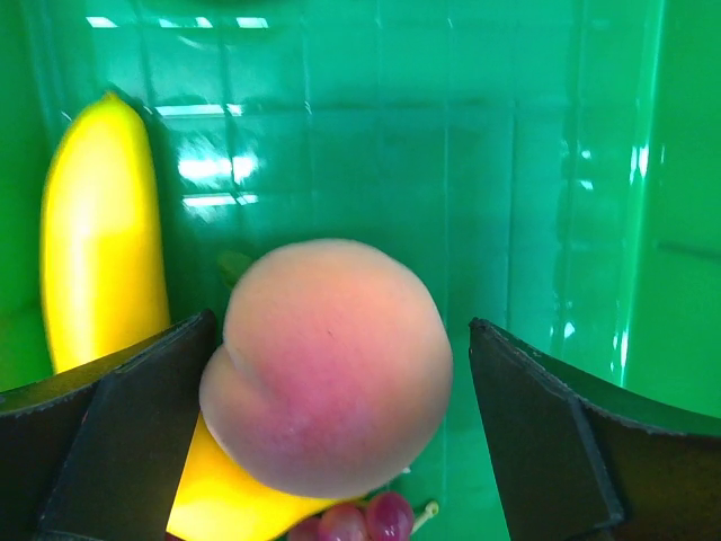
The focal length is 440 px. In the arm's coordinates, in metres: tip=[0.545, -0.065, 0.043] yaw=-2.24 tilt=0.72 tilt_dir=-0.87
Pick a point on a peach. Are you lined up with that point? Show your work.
Peach: at (327, 366)
Spot straight below the gripper: (341, 325)
Error right in the image ≈ -0.008 m
Error up in the image ≈ -0.001 m
Image right, in the arm's axes = (cos(yaw), sin(yaw)) = (cos(-2.24), sin(-2.24)) = (-0.620, -0.784)
Image up, in the arm's axes = (-sin(yaw), cos(yaw)) = (0.784, -0.620)
Move = error right × image right + error up × image up = -0.008 × (-0.620, -0.784) + (-0.001) × (0.784, -0.620) = (0.004, 0.007) m
New position = tip + move = (0.545, -0.065) + (0.004, 0.007) = (0.549, -0.058) m
Distance to move = √(0.004² + 0.007²) = 0.008 m
Lined up (within 0.02 m)? 0.008 < 0.02, so yes
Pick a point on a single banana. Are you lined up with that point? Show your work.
Single banana: at (96, 224)
Spot straight below the gripper: (341, 325)
Error right in the image ≈ -0.069 m
Error up in the image ≈ 0.034 m
Image right, in the arm's axes = (cos(yaw), sin(yaw)) = (cos(-2.24), sin(-2.24)) = (-0.620, -0.784)
Image up, in the arm's axes = (-sin(yaw), cos(yaw)) = (0.784, -0.620)
Move = error right × image right + error up × image up = -0.069 × (-0.620, -0.784) + 0.034 × (0.784, -0.620) = (0.069, 0.033) m
New position = tip + move = (0.545, -0.065) + (0.069, 0.033) = (0.614, -0.032) m
Distance to move = √(0.069² + 0.033²) = 0.076 m
Lined up (within 0.02 m)? 0.076 ≥ 0.02, so no
